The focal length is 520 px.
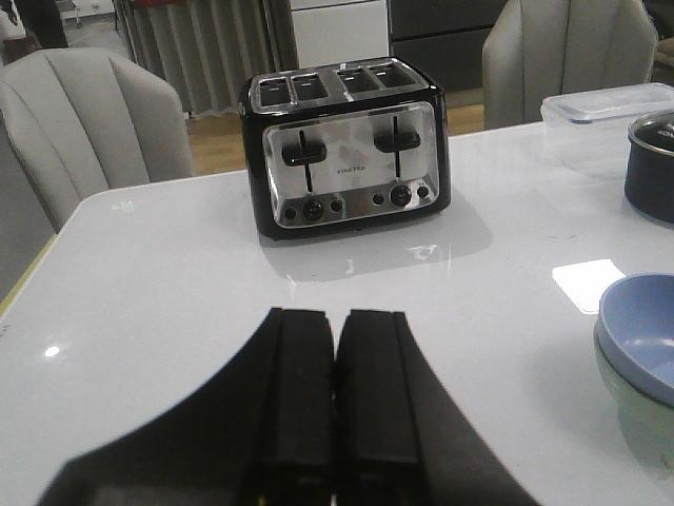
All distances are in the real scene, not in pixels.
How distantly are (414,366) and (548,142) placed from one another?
34.49 inches

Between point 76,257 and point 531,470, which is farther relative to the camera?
point 76,257

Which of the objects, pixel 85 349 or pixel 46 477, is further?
pixel 85 349

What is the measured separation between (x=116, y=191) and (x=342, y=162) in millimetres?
481

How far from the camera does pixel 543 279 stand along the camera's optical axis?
55.9cm

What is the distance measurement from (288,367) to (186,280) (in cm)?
57.5

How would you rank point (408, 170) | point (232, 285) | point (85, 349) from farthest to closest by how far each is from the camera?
point (408, 170)
point (232, 285)
point (85, 349)

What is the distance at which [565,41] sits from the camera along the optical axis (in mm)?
1627

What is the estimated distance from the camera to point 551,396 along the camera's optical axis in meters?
0.424

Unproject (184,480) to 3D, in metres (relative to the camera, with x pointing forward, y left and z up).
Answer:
(0.061, 0.018, -0.029)

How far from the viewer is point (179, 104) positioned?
156.3 cm

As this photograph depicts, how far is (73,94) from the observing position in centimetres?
147.7

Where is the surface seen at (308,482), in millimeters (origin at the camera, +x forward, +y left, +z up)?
(72, 4, -35)

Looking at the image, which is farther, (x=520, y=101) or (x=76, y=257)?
(x=520, y=101)

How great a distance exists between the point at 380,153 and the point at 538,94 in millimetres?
1252

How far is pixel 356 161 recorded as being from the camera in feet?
2.120

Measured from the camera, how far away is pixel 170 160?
1.593m

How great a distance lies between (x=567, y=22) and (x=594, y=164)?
1037mm

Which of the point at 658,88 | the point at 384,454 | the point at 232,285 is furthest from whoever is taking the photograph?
the point at 658,88

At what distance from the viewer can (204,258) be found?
0.679 meters

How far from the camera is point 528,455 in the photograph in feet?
1.247

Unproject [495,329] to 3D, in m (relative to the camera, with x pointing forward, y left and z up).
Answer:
(0.499, -0.152, -0.096)

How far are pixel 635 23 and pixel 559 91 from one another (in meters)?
0.283
